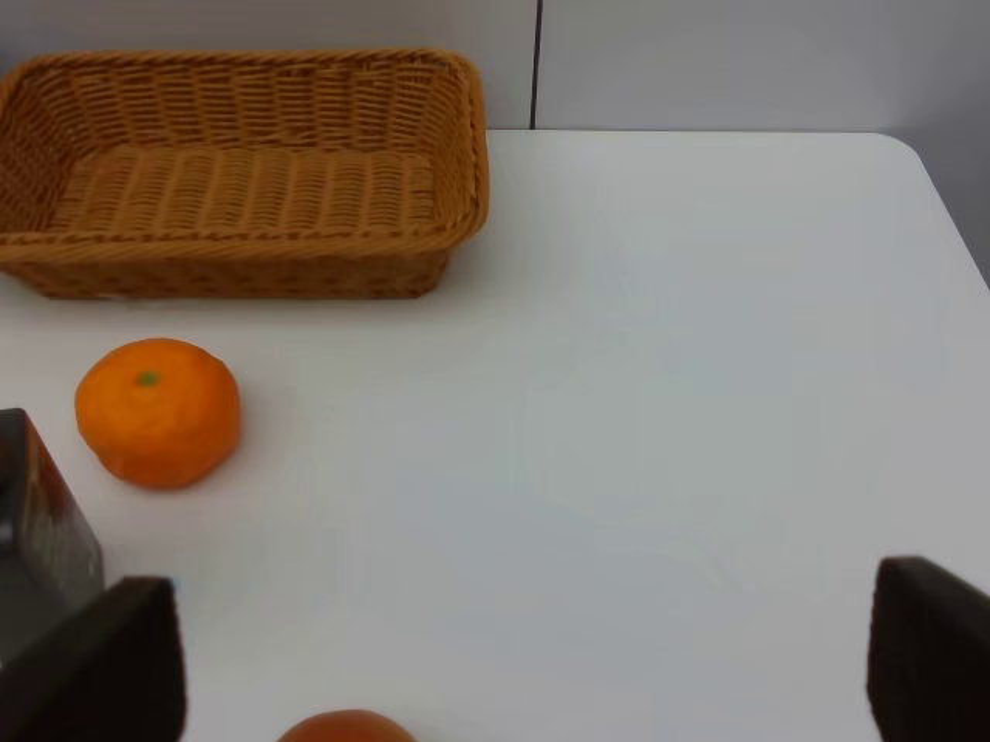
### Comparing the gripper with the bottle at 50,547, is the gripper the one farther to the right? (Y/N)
Y.

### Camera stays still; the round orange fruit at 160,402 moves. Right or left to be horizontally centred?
right

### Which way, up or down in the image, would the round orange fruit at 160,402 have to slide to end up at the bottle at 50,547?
down

